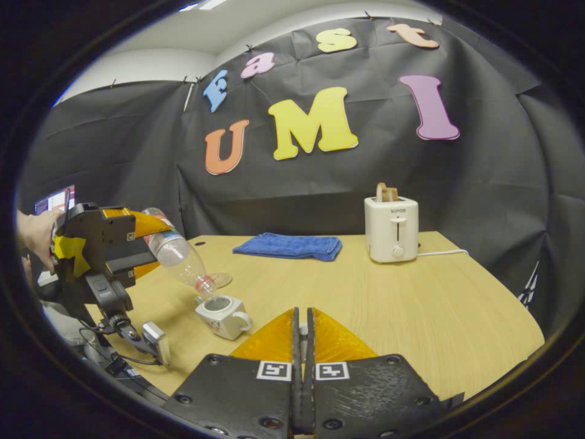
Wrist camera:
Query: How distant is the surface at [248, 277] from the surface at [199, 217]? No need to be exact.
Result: The surface at [199, 217] and the surface at [248, 277] are 79 centimeters apart.
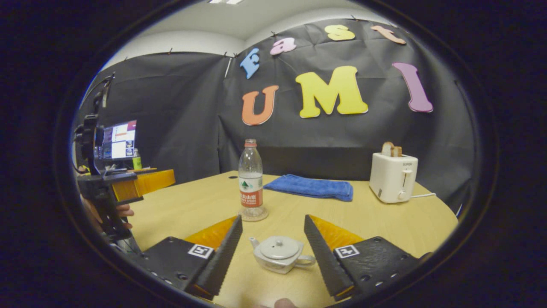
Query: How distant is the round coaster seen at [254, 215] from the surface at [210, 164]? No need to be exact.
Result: The surface at [210, 164] and the round coaster seen at [254, 215] are 90 centimeters apart.
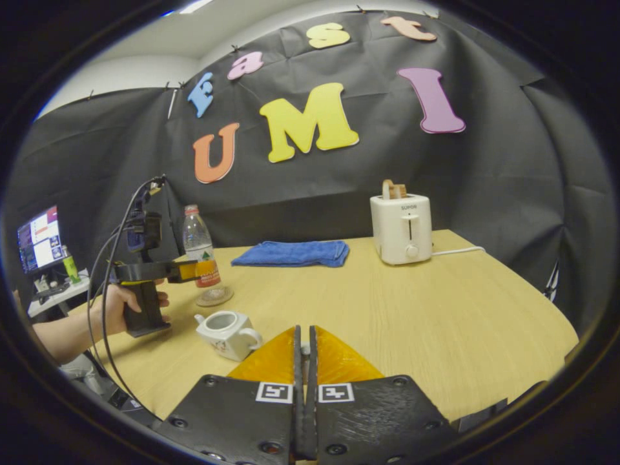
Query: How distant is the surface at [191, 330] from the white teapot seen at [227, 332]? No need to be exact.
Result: The white teapot seen at [227, 332] and the surface at [191, 330] are 16 centimeters apart.
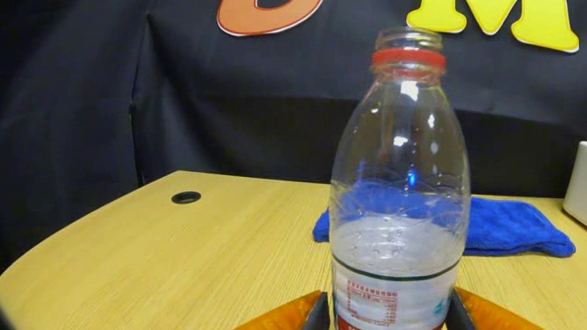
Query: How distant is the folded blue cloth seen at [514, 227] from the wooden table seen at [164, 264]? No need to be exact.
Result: The wooden table seen at [164, 264] and the folded blue cloth seen at [514, 227] are 42 centimeters apart.
